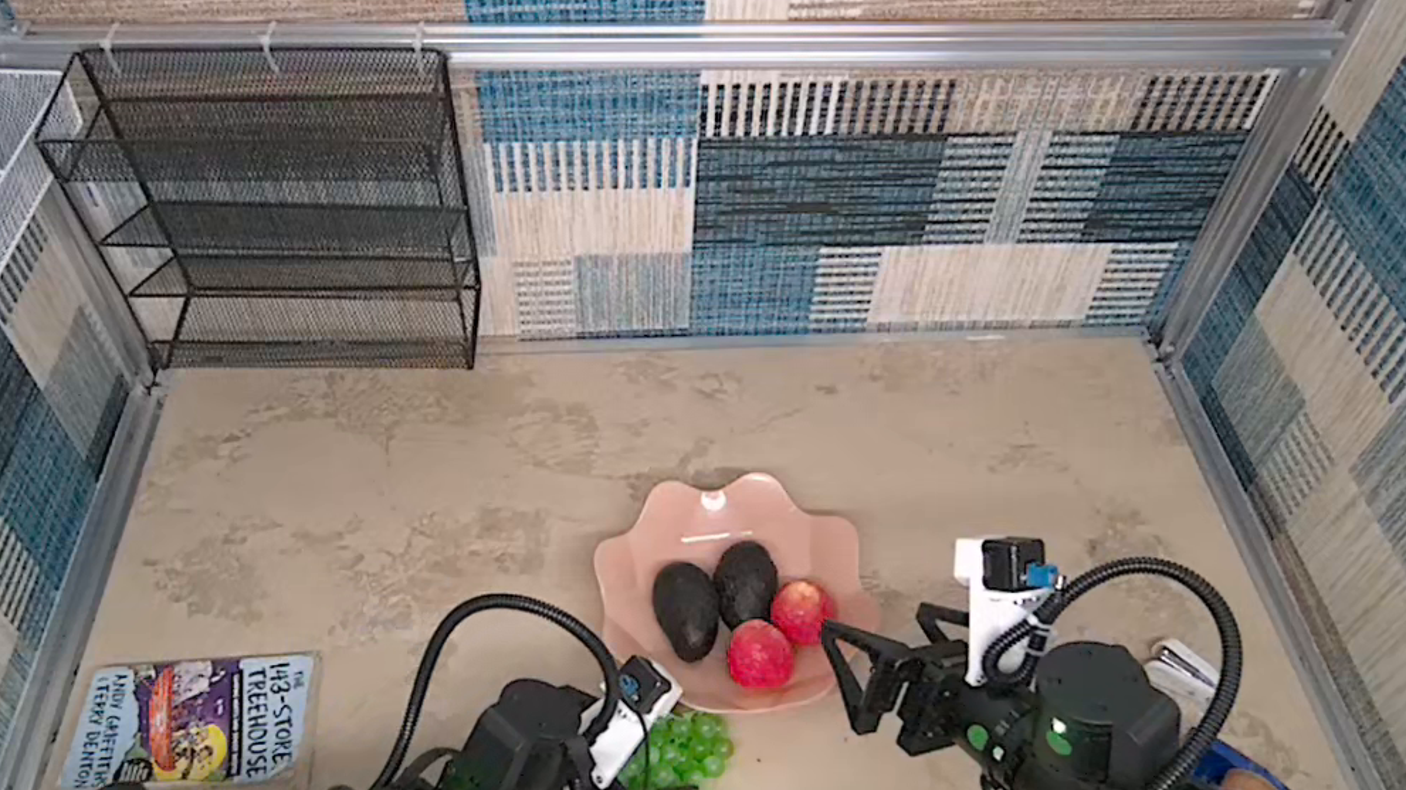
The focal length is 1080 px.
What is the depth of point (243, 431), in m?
1.161
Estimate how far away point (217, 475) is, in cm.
112.9
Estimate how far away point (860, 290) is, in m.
1.233
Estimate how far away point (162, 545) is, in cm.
107.8
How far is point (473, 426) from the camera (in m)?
1.170
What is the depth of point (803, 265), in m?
1.202
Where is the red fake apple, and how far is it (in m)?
(759, 657), 0.907 m
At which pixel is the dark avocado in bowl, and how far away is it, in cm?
(746, 575), 97.0 cm
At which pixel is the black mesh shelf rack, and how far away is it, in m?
(257, 209), 1.129 m
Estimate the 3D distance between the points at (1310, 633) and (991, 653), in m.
0.587
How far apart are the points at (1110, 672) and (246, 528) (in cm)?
81.3
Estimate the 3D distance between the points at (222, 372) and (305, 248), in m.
0.176
